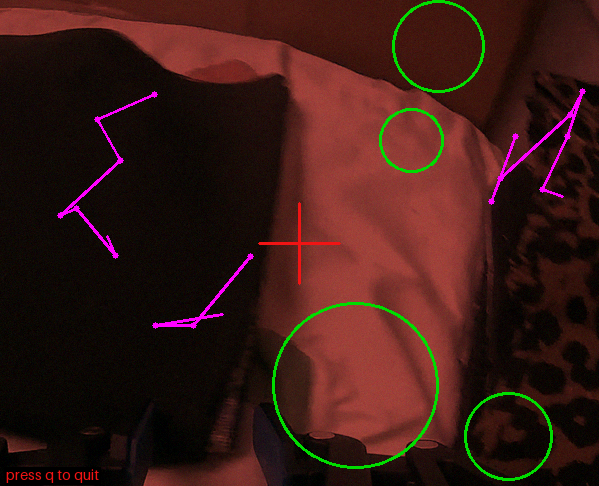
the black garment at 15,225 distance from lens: 18cm
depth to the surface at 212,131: 25cm
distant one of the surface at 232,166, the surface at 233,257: the surface at 232,166
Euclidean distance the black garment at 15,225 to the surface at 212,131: 11cm
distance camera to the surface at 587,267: 17cm
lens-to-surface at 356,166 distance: 28cm
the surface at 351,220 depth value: 26cm
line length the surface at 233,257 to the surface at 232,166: 6cm
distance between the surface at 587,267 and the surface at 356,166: 15cm
